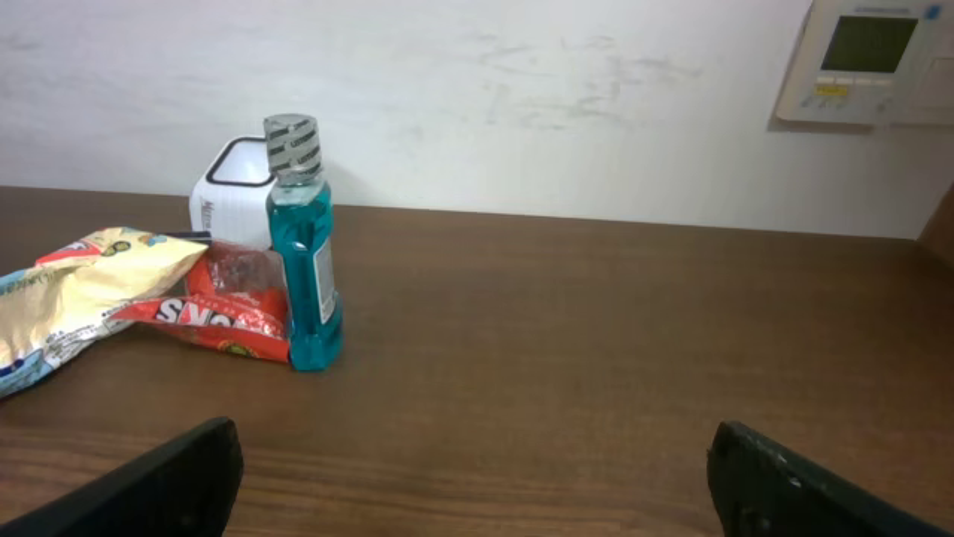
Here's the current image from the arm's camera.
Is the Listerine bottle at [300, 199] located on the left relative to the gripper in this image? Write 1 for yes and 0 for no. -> 1
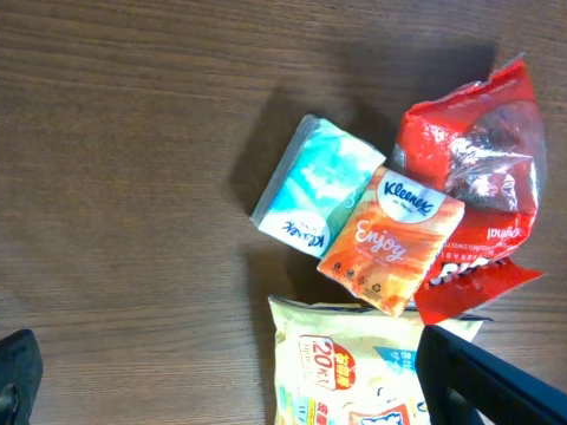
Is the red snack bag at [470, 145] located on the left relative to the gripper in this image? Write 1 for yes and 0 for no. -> 0
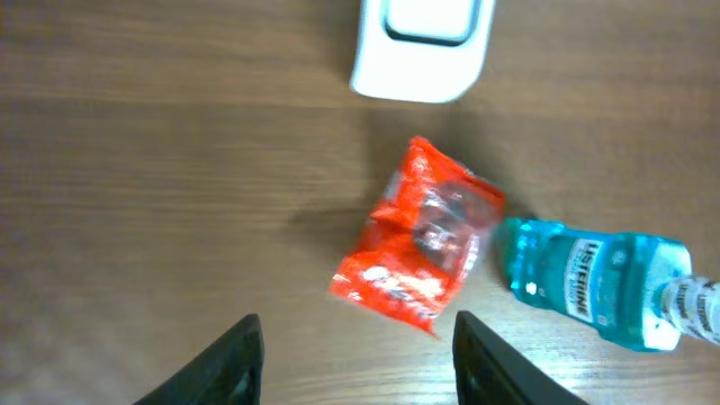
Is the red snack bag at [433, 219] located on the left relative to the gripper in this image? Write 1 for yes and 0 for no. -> 0
